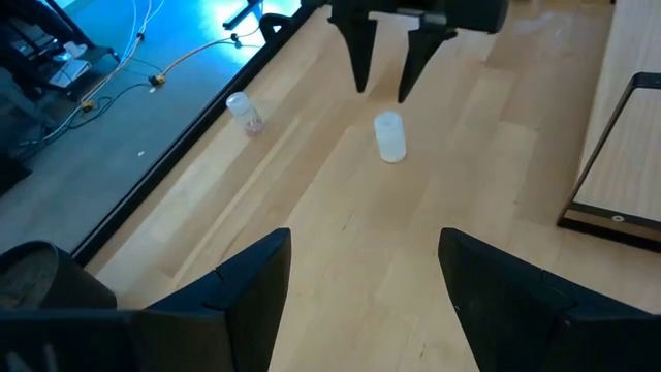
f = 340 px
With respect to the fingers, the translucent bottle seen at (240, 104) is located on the left.
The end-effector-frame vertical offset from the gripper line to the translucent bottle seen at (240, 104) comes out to 0.4 cm up.
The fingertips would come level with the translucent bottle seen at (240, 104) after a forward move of 40.8 cm.
